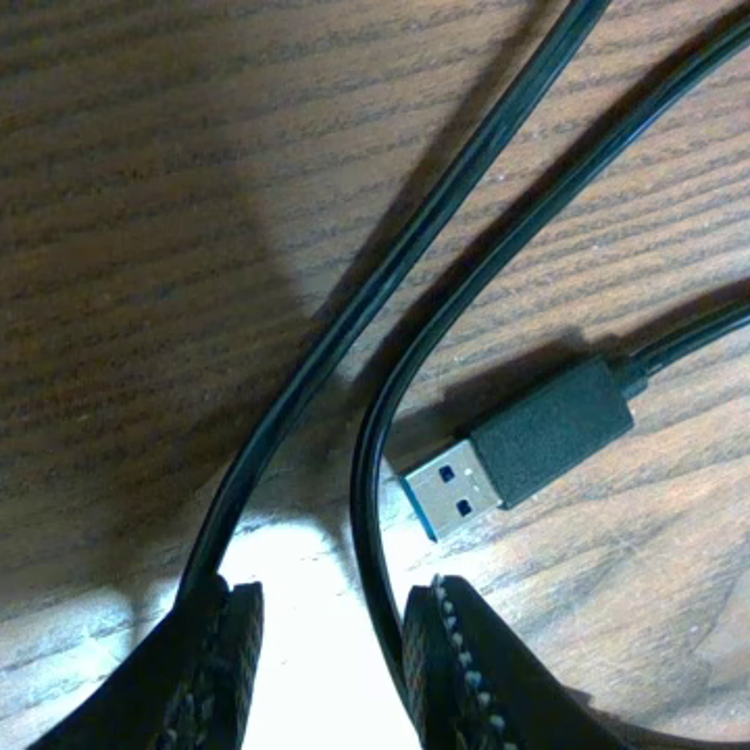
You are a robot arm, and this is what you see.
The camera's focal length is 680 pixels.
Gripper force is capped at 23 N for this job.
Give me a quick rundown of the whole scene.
A black USB cable lies on a brown wood-grain surface, its metal-ended plug resting on the wood. Two more lengths of black cable curve down to the dark gripper fingers at the bottom edge. There's a bright glare between the fingers and shadows over the left side.
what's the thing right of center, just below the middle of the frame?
It's a USB plug with a black housing and a metal end.
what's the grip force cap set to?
23 N
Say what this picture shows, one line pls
A wrist-camera view of black cables and a USB connector on a wood-grain surface, with two dark gripper fingers at the bottom.
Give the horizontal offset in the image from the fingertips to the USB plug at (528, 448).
Right: 32 mm.
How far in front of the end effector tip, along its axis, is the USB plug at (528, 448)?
23 mm.
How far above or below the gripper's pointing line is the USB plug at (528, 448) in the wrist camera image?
Up: 13 mm.
